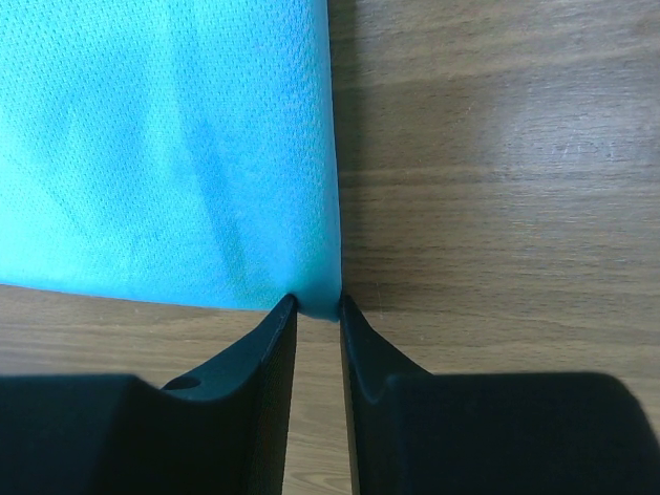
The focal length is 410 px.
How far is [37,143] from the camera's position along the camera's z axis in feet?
0.413

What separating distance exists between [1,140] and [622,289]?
7.70 inches

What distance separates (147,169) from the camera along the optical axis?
123 mm

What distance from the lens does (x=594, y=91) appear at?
0.306ft

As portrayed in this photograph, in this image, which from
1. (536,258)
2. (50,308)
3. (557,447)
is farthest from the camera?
(50,308)

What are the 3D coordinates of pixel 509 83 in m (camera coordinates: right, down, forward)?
(0.042, -0.039, 0.097)

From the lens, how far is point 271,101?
0.103 m

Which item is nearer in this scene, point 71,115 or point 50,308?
point 71,115

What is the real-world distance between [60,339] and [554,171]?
0.792 feet

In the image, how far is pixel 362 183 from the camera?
0.121 meters

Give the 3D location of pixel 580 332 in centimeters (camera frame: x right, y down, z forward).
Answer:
(8.3, 2.8, 13.4)

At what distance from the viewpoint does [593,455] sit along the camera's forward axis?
0.097 feet

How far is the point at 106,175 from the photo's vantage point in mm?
128

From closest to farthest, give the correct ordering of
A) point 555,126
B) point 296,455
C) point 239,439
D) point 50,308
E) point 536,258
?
point 239,439, point 555,126, point 536,258, point 50,308, point 296,455

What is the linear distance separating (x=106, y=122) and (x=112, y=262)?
0.054 m

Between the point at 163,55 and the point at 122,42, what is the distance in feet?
0.037

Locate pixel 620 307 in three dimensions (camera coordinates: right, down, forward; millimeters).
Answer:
(90, 19, 125)

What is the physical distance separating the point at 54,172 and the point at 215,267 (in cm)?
5.9

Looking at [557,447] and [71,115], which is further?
[71,115]

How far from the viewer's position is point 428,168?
11.4 cm

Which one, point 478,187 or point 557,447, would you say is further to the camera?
point 478,187

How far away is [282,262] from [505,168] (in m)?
0.071

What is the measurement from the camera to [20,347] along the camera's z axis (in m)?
0.235
